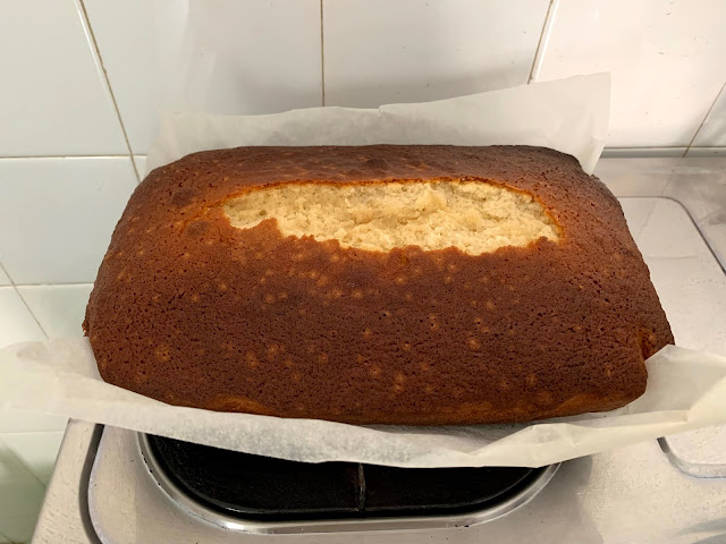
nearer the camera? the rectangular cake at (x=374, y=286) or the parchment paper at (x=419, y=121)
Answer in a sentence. The rectangular cake is nearer.
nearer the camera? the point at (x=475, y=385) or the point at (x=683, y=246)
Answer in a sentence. The point at (x=475, y=385) is nearer.
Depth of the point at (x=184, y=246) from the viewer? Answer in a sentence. I'd estimate 47.3 cm.
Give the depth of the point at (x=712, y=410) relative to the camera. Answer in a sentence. The point at (x=712, y=410) sits about 44.0 cm away.
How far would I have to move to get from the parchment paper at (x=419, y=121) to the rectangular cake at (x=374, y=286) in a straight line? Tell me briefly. Approximately 13.9 cm.
